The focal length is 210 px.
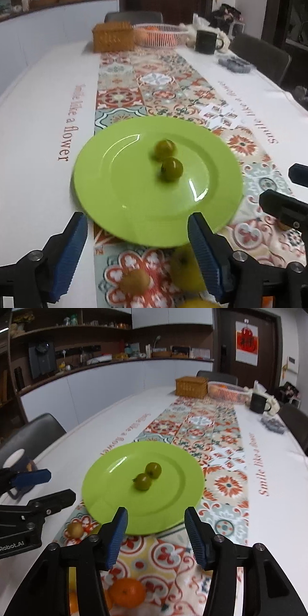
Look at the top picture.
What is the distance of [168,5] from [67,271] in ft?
7.97

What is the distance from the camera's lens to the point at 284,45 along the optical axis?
1446 mm

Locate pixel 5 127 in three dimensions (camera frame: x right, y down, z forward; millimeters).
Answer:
(-308, -61, 348)

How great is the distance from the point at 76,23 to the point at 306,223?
6.292 feet

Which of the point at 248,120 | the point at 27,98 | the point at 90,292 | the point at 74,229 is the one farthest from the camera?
the point at 27,98

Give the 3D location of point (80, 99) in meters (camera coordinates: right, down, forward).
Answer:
(-0.161, -0.123, 0.427)

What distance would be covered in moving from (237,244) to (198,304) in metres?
0.10

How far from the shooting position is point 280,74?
0.62m

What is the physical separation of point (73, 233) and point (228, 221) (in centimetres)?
17.3

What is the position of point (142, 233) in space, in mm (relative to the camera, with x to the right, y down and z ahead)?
(-11, 80, 195)

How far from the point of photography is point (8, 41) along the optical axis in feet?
3.65

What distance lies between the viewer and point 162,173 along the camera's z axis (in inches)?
10.23

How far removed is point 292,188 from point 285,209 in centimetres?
20.3

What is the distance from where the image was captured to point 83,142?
32.0cm

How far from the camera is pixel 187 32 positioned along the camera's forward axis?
764mm

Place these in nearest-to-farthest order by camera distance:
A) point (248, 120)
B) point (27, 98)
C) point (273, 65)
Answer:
1. point (248, 120)
2. point (27, 98)
3. point (273, 65)

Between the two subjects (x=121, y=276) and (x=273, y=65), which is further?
(x=273, y=65)

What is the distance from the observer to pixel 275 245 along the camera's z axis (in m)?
0.20

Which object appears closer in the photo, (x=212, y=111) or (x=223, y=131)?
(x=223, y=131)

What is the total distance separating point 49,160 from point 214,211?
244mm

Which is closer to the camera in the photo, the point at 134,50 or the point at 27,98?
the point at 27,98

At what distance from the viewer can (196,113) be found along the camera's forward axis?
0.40m

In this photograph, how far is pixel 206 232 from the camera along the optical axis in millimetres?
96
